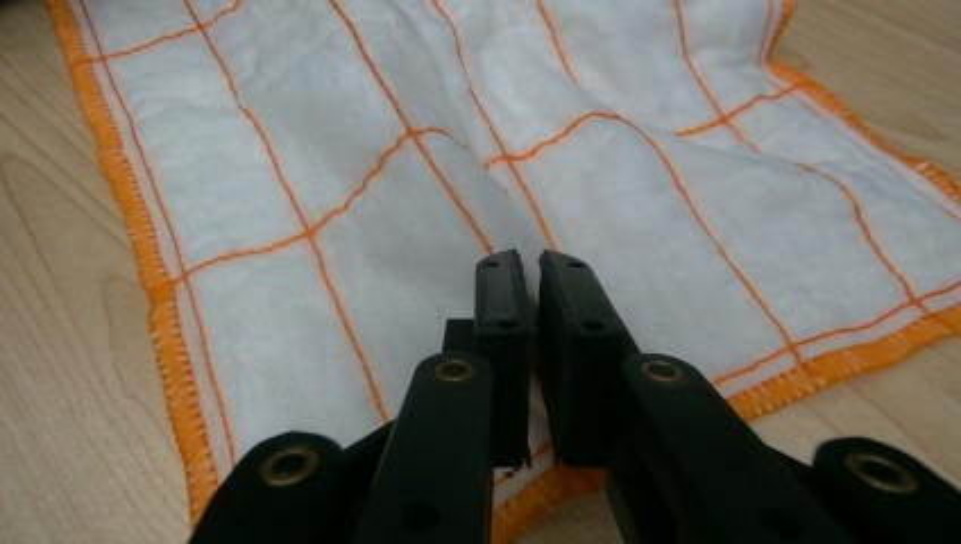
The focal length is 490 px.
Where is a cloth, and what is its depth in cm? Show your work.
Pixel: (347, 143)
Opposite edges: (140, 256), (860, 124)
Span in the image = √((860 - 140)² + (256 - 124)²) = 732 px
Actual span ≈ 22.5 cm
Depth = focal length · actual span / span in the image = 490 · 22.5 / 732 = 15.1 cm
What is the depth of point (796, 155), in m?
0.161
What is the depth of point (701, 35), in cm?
17.8
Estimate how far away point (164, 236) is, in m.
0.121
